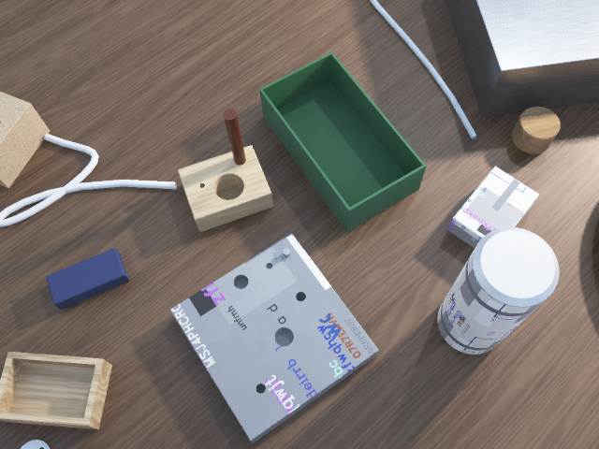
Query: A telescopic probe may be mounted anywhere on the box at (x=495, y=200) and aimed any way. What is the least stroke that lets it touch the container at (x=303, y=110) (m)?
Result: ~0.042 m.
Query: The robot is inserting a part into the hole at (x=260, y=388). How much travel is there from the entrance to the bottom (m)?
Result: ~0.012 m.
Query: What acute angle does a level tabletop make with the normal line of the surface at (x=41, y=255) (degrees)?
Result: ~90 degrees.
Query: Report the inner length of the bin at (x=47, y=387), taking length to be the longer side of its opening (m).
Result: ~0.066 m.
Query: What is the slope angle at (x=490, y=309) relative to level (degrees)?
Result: ~90 degrees.
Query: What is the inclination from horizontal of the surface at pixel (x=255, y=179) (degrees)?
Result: ~0 degrees.
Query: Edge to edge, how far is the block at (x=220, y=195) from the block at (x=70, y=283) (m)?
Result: ~0.070 m.
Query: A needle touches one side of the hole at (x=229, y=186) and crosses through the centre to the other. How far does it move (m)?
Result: ~0.026 m.
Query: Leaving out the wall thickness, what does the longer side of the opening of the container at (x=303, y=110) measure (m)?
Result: ~0.140 m.
